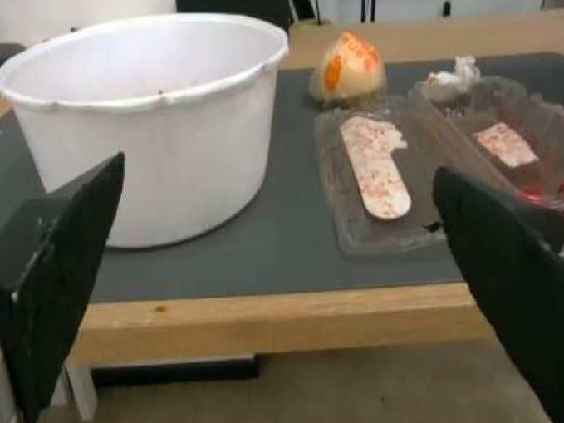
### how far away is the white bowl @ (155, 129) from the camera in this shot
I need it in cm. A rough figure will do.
Looks like 24 cm.

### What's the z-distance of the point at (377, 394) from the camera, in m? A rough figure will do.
The point at (377, 394) sits about 1.19 m away.

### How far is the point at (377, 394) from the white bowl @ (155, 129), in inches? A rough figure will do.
Around 43 in.

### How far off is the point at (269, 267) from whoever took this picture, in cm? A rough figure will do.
28 cm or so.

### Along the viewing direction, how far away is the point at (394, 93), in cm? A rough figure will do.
That's 53 cm.

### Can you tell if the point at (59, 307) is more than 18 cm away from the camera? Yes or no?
No.

